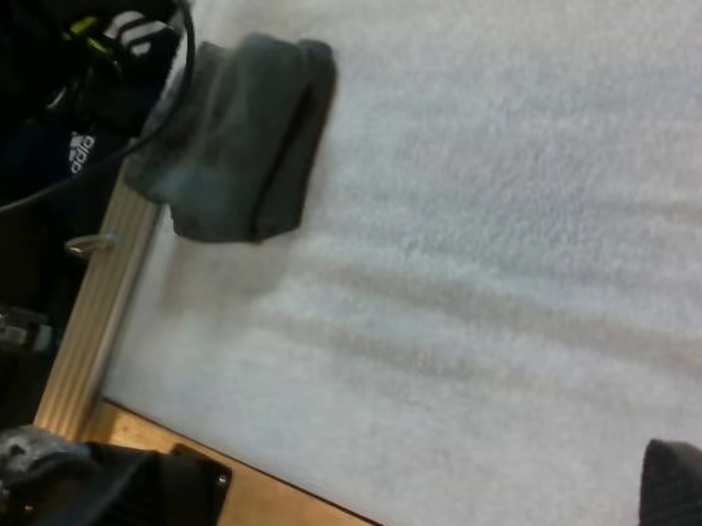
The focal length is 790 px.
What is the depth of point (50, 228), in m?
1.90
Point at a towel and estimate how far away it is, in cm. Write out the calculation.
Pixel: (248, 136)
Edges: (201, 241), (256, 34)
Span in the image = √((256 - 201)² + (241 - 34)²) = 214 px
Actual span ≈ 18.5 cm
Distance from the camera = focal length × actual span / span in the image = 790 × 18.5 / 214 = 68.3 cm
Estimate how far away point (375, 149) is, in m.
0.58
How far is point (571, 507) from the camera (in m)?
0.41
